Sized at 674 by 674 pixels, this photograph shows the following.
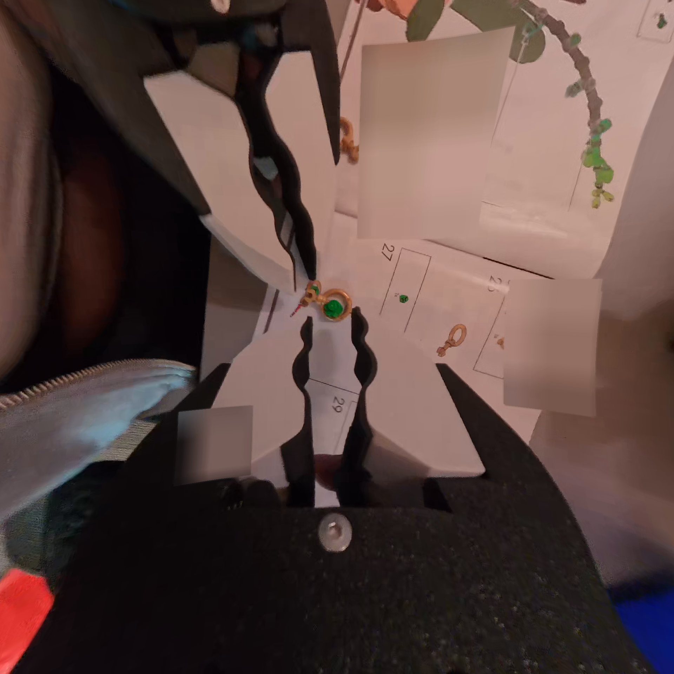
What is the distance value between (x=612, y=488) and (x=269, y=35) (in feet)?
0.930

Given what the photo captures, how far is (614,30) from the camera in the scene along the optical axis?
0.155 meters

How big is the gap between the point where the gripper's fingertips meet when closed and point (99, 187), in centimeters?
18.8

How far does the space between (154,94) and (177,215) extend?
0.529ft

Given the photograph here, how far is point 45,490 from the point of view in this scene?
132 mm

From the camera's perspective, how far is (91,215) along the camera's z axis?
0.617ft

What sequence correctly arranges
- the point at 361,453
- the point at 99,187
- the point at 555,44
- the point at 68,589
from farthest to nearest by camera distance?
the point at 99,187 → the point at 555,44 → the point at 361,453 → the point at 68,589

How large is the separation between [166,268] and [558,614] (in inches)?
10.86

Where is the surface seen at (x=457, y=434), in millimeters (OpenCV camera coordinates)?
(30, 24, 71)

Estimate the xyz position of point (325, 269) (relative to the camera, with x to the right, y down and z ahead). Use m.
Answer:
(-0.007, -0.041, 0.169)

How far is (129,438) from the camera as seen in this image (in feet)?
0.775

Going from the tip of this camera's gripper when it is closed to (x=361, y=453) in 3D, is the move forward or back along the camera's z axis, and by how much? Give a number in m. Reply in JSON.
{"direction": "back", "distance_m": 0.070}

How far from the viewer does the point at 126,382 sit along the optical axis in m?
0.138

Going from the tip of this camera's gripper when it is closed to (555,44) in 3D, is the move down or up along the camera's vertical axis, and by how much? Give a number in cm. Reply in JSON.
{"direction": "up", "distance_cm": 15.2}

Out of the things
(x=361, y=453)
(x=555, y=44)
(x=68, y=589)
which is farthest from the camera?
(x=555, y=44)

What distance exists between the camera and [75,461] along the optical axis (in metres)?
0.140

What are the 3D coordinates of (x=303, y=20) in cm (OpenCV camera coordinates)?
(-1.3, -12.1, 10.8)

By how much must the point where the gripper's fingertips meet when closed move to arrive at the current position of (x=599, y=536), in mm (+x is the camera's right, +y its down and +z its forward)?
(160, 131, 28)

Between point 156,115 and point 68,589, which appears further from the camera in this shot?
point 156,115

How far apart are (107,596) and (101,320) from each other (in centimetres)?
23.0

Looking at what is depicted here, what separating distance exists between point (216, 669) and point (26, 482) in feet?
0.477

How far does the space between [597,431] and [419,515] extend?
0.603 feet

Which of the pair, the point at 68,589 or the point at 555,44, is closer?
the point at 68,589

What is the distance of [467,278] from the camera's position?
0.167m

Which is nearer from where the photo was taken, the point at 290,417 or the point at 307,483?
the point at 290,417

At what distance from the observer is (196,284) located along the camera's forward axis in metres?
0.246

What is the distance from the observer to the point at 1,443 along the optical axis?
0.106 m
